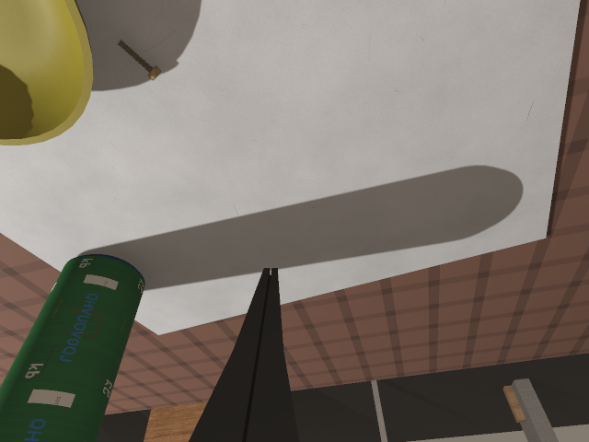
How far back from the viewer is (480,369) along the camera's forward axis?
2394 mm

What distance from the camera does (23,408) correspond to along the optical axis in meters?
0.166

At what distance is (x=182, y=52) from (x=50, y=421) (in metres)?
0.179

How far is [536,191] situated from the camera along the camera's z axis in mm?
207

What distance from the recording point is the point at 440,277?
0.271 m

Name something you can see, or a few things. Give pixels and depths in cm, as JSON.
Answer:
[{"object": "bolt", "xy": [144, 64], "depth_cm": 14.5}, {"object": "can", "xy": [72, 354], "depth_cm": 18.8}]

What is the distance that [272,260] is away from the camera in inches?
9.69

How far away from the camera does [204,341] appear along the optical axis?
1.102ft

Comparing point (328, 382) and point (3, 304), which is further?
point (328, 382)

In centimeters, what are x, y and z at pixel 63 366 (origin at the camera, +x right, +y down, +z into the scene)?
(-12.0, 7.5, 18.2)

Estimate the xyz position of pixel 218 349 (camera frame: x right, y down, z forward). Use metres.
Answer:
(-0.075, 0.127, 0.350)

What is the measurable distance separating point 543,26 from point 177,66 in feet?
0.495

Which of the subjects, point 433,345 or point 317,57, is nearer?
point 317,57

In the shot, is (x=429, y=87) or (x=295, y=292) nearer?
(x=429, y=87)

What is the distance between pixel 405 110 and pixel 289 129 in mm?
56

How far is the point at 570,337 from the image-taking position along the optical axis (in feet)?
1.155

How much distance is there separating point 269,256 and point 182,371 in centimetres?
22.6

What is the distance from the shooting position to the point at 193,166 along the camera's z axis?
187 millimetres
